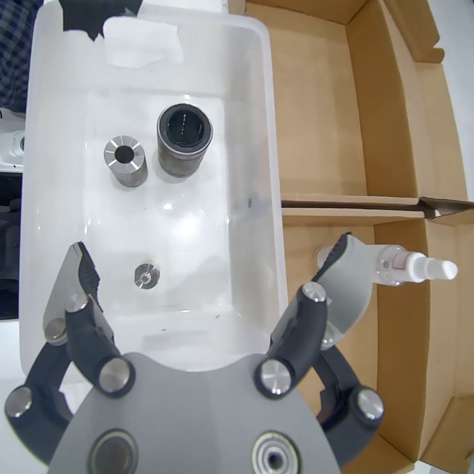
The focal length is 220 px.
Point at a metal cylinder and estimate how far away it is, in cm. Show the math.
Position in the image: (183, 127)
Opposite edges: (157, 140), (211, 140)
Apparent span = 211 − 157 = 54 px
Real span ≈ 4.9 cm
Distance = focal length × real span ÷ apparent span = 220 × 4.9 ÷ 54 = 20.0 cm
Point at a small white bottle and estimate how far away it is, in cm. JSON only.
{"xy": [397, 265], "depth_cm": 18.6}
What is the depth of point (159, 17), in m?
0.17
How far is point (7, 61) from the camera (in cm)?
35.6
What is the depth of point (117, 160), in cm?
20.9
